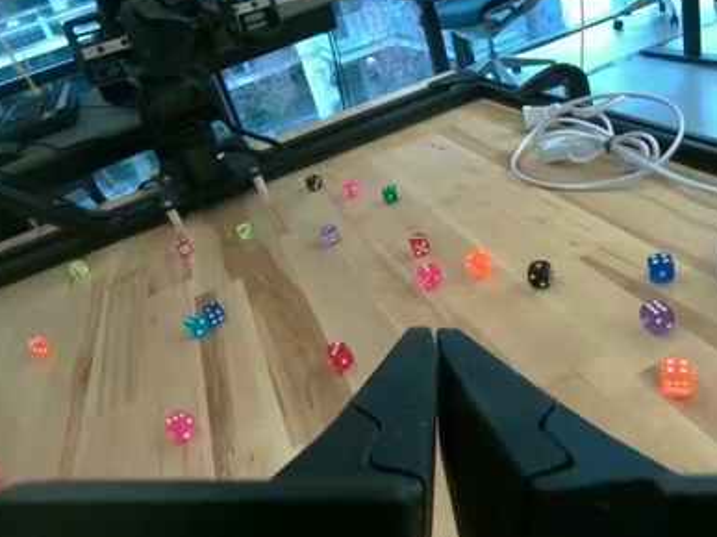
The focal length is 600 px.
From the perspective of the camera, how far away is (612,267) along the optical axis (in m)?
0.392

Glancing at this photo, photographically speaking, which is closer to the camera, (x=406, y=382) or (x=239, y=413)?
(x=406, y=382)

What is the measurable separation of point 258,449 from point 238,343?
117mm

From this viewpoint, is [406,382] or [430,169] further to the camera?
[430,169]

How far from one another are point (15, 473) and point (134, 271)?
26.0 centimetres

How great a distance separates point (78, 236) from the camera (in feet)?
2.356

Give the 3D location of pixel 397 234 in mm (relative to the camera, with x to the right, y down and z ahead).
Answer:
(35, -30, 525)

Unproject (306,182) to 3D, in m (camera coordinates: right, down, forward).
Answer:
(-0.058, -0.098, 0.683)

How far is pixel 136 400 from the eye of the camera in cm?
42.8

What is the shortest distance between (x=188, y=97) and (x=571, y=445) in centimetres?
67.1

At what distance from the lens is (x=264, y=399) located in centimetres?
38.9

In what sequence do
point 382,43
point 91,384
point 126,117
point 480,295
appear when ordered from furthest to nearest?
point 382,43, point 126,117, point 91,384, point 480,295

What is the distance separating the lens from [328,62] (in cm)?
319.8

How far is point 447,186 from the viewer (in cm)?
57.7

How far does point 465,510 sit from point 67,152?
42.32 inches

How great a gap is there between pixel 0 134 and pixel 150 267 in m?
0.696

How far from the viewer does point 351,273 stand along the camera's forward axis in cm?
49.2

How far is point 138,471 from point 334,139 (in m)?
0.497

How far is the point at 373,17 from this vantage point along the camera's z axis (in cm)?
318.3

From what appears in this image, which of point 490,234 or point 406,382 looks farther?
point 490,234

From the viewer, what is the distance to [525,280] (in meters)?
0.410

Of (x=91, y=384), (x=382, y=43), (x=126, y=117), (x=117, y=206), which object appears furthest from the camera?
(x=382, y=43)

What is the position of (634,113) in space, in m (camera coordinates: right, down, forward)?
(0.251, -0.141, 0.528)
